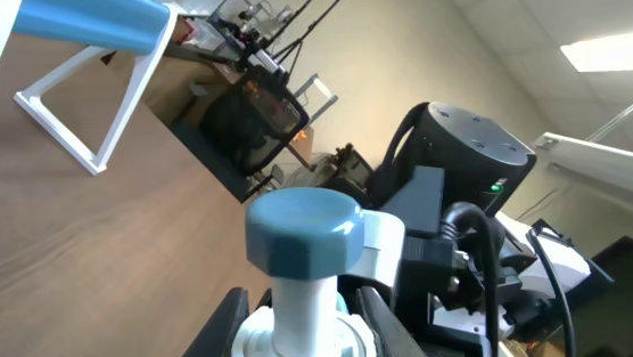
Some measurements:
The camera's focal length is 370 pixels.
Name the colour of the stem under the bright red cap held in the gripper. The cap is blue-grey rather than red, and the stem under it is white.
Is the camera more than 3cm away from the plunger knob near <301, 230>? (yes/no) yes
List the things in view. A blue-grey cap on a white stem, black gripper fingers, a brown surface, a blue cylinder by a white frame, a black chair, robotic equipment with cables, and a ceiling light.
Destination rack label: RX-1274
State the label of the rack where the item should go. The item should go to the rack labelled RX-1274.
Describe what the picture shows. A tilted view shows a black gripper holding a white object with a blue-grey cap above a brown surface, with robotic equipment, a dark office chair and a pale wall behind it.
